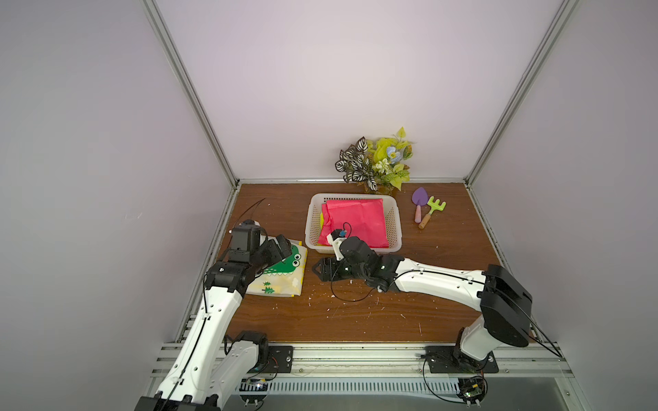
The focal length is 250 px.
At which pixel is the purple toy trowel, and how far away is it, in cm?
(419, 197), 115.9 cm
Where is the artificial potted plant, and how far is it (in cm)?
(380, 165), 96.0 cm
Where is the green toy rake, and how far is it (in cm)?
(434, 204), 113.4 cm
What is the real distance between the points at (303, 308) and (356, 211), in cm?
40.2
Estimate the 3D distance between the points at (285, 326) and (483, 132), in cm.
109.3
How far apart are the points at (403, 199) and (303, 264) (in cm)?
57.3
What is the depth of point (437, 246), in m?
1.00
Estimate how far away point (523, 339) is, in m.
0.43
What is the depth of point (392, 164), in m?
0.96
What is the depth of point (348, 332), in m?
0.81
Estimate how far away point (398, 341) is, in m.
0.79
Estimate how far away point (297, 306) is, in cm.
86.4
